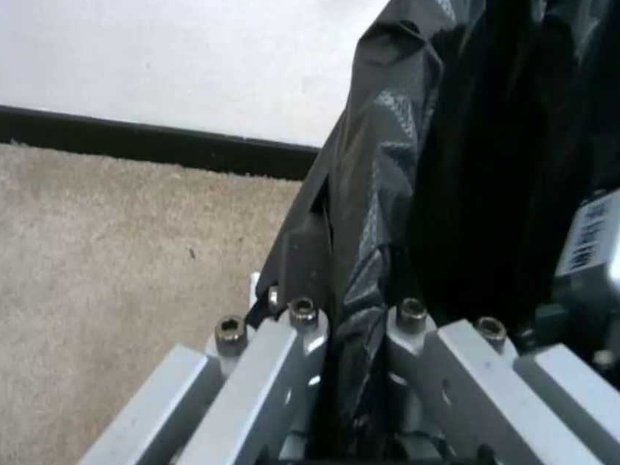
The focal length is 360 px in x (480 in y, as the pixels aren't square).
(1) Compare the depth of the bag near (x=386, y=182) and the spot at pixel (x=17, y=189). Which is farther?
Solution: the spot at pixel (x=17, y=189)
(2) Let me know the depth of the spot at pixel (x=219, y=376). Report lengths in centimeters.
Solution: 9.1 cm
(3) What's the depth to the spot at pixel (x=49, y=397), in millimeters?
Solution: 390 mm
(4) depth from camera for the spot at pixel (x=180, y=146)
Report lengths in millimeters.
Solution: 582 mm
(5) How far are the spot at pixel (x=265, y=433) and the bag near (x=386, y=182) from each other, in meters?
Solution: 0.067 m
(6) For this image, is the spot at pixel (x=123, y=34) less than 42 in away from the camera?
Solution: yes
